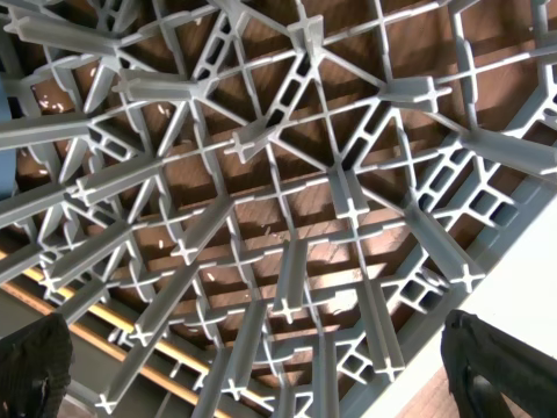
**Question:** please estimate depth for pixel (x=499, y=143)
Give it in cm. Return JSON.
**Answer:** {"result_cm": 18.2}

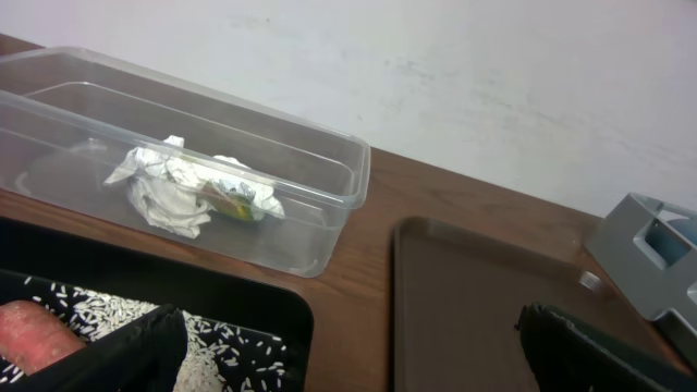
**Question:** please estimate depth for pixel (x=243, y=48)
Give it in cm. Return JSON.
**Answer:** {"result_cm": 54.7}

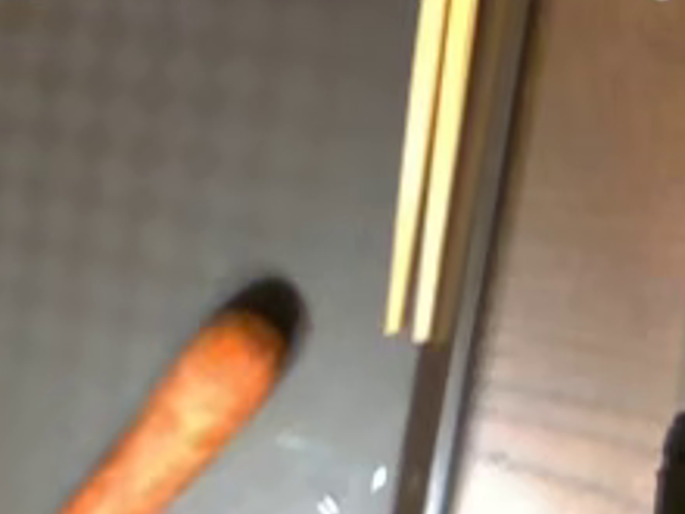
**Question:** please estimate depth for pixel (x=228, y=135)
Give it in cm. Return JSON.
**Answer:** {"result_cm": 29.7}

